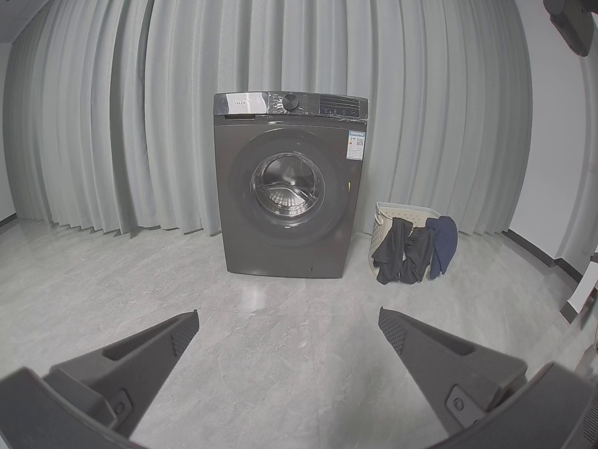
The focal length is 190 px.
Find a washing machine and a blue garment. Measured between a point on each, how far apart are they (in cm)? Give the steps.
Washing machine: pixel (288, 149), depth ≈ 71.0 cm
Blue garment: pixel (446, 230), depth ≈ 77.3 cm
Gap in the image plane ≈ 84.4 cm
Depth gap = 77.3 - 71.0 = 6.3 cm
Straight-line distance = √(gap in the image plane² + depth gap²) = √(84.4² + 6.3²) = 84.6 cm
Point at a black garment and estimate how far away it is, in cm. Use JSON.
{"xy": [389, 253], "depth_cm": 83.6}
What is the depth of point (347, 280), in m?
0.950
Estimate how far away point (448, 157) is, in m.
1.135
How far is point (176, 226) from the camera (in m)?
1.373
